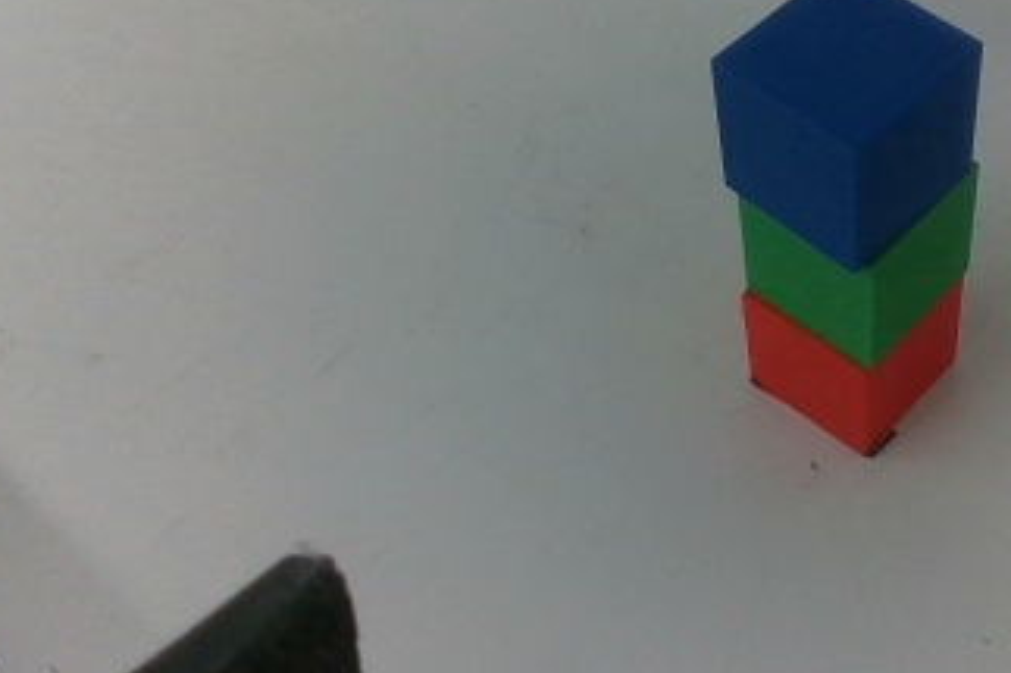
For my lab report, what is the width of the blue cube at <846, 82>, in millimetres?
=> 72 millimetres
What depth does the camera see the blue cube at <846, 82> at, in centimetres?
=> 35.0 centimetres
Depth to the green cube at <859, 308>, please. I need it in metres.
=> 0.401 metres
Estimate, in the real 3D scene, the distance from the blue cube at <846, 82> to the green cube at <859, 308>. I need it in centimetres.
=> 7.7 centimetres
